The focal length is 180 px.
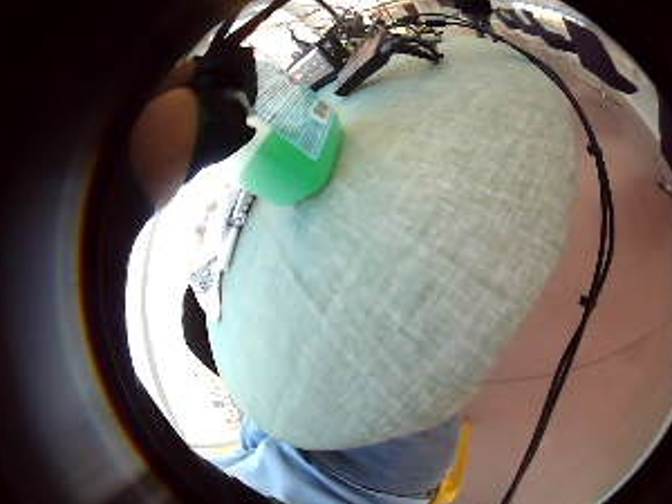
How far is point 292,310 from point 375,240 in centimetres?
6.4

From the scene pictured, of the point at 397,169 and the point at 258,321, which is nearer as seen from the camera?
the point at 397,169

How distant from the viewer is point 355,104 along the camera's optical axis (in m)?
0.148

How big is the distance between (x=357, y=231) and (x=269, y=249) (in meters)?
0.094

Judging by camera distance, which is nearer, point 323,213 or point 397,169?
point 397,169

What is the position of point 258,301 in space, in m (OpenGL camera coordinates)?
(-0.065, -0.039, -0.143)

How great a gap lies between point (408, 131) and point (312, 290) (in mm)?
100

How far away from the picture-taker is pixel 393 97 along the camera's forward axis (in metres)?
0.106

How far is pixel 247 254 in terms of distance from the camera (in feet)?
0.607

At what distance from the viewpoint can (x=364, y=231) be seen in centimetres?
7.9

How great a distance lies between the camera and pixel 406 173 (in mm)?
72

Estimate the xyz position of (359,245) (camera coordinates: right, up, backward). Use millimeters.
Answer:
(10, 3, -79)

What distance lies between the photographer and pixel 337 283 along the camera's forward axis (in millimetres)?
81

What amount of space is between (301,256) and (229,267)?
0.535 ft

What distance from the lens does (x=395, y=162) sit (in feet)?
0.263

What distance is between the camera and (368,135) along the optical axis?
10.6 centimetres

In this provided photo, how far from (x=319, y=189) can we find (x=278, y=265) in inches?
2.34

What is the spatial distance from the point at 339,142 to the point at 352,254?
93mm

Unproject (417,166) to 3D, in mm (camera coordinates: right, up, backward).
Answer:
(34, 38, -69)

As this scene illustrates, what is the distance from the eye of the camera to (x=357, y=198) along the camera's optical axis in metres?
0.090

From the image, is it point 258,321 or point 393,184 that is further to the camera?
point 258,321
